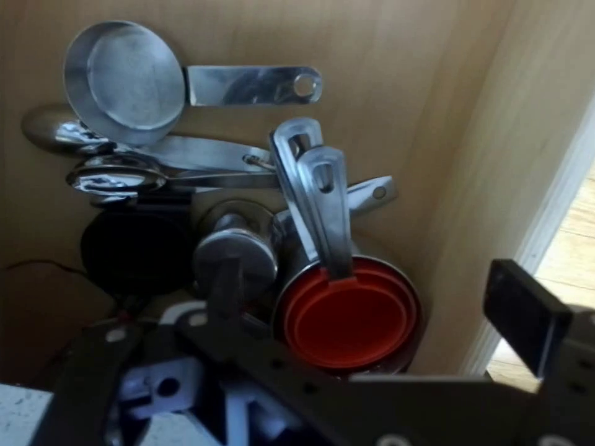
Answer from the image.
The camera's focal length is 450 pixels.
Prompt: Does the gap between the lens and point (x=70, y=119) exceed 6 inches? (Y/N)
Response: Y

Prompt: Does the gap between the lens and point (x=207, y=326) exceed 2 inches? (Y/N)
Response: Y

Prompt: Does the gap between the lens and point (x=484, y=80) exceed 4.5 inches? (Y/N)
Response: Y

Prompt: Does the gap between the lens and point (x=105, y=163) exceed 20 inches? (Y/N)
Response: N

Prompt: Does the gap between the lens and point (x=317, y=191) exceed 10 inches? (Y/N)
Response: N

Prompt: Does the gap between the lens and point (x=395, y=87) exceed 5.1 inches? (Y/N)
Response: Y

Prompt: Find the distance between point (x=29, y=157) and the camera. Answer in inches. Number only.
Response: 9.5

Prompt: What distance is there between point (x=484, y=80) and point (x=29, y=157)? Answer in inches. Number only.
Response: 9.6

